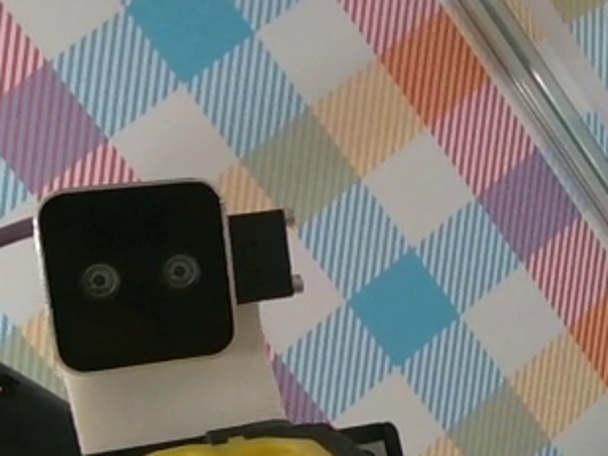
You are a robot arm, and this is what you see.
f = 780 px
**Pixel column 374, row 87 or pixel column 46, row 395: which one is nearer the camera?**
pixel column 46, row 395

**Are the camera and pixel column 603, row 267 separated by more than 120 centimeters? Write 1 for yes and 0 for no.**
0

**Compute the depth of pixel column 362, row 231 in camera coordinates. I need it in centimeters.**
78

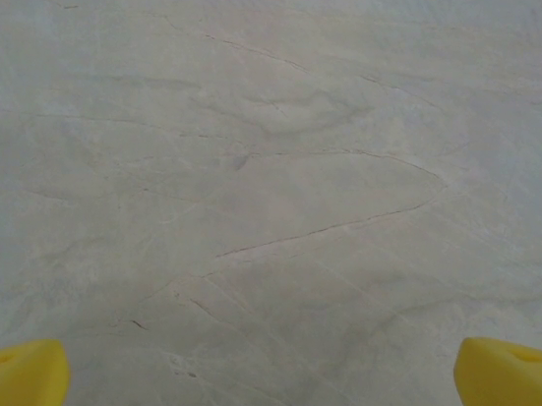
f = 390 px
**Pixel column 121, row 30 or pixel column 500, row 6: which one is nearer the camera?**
pixel column 121, row 30

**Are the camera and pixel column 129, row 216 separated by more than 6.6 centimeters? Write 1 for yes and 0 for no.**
1

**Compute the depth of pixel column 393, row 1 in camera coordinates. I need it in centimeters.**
30

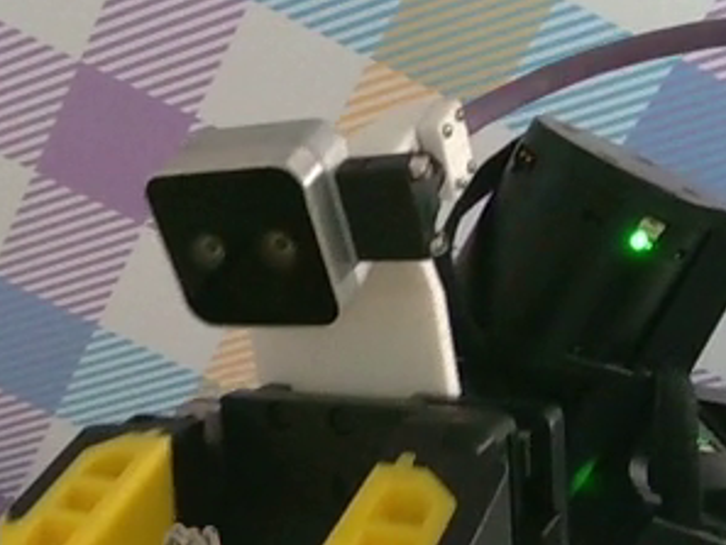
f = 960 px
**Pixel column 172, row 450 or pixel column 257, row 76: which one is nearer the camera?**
pixel column 172, row 450

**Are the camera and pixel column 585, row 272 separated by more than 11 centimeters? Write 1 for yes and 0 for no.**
1

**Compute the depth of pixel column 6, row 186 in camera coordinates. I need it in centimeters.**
66

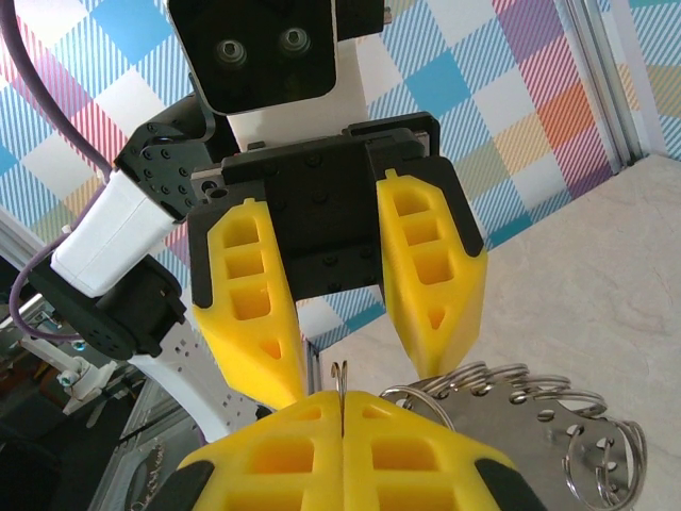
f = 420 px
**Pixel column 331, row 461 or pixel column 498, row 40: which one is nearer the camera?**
pixel column 331, row 461

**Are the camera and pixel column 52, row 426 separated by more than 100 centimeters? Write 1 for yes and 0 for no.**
1

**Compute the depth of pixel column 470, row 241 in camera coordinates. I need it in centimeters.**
12

